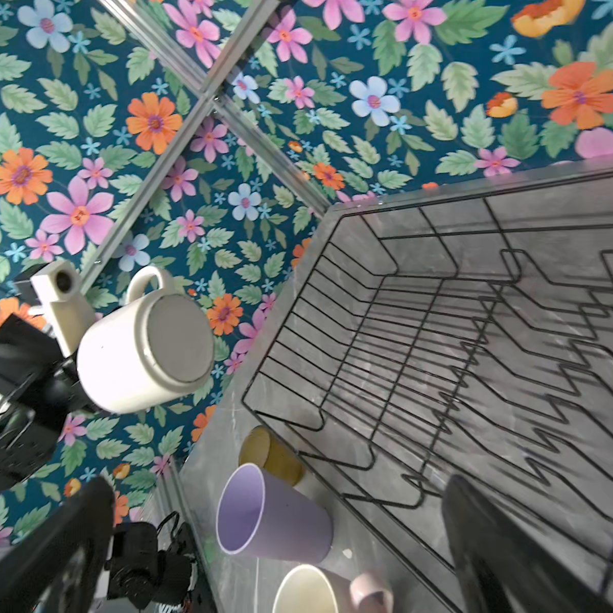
Input: Taking the white mug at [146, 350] as zero, is the gripper's sideways error toward the camera's left or right? Return JSON.
Output: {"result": "right"}
Input: Would the lilac tumbler need a longer hook than the white mug to pull it in to the camera? Return JSON.
Output: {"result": "yes"}
Input: If you stuck a marker halfway between the white mug and the lilac tumbler, which side of the marker would the lilac tumbler be on, left or right? Return JSON.
Output: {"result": "right"}
Input: If the photo is trimmed a little at a time from the top, which of the lilac tumbler or the white mug gets cut off first? Return JSON.
Output: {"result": "the white mug"}
Input: In a nearest-first ordering of the lilac tumbler and the white mug by distance from the camera, would placing the white mug second be wrong or correct? Return JSON.
Output: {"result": "wrong"}
Input: Stitching this image onto the left end of a panorama, would the dish rack at [508, 339] sit nearer the stitch line than the far edge? Return JSON.
Output: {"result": "yes"}
